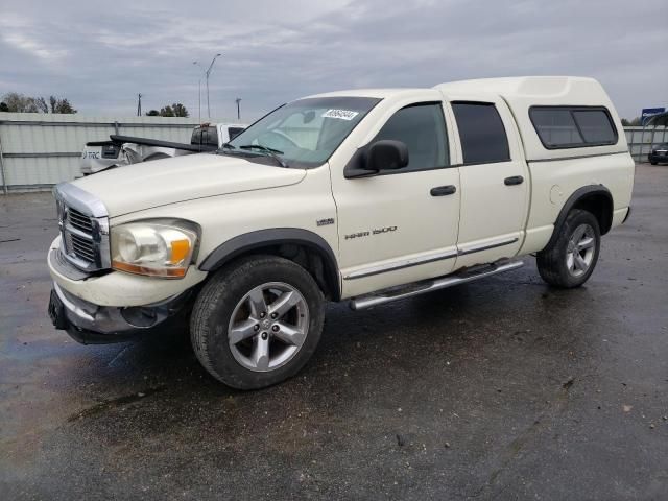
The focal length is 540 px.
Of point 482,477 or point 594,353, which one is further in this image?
point 594,353

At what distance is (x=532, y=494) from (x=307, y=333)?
166 cm

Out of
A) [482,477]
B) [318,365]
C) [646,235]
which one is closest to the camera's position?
[482,477]

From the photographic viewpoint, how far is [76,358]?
13.2 ft

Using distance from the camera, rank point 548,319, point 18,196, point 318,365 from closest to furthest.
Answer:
point 318,365 → point 548,319 → point 18,196

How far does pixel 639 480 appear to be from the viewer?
2604mm

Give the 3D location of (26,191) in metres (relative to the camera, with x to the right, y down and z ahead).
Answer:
(-9.69, -1.86, 17.00)

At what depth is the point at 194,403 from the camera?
3.36m

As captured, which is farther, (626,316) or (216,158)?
(626,316)

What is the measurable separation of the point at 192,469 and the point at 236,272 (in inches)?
43.4

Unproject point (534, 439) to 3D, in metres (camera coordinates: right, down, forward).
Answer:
(1.10, 1.03, 2.95)

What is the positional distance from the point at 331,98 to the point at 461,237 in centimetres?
155

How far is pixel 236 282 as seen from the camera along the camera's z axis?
3.21 metres

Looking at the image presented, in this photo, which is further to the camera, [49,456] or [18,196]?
[18,196]

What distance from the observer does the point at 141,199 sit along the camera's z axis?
3.08 m

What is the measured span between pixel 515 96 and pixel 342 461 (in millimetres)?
3658

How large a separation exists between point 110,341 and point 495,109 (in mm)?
3573

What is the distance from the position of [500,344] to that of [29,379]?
11.3 feet

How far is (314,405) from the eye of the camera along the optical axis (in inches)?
131

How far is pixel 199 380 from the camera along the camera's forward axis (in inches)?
144

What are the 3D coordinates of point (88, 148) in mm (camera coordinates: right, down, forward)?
(-5443, -2253, 11938)

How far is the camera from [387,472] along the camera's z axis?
2688 millimetres

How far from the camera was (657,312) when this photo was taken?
16.3ft
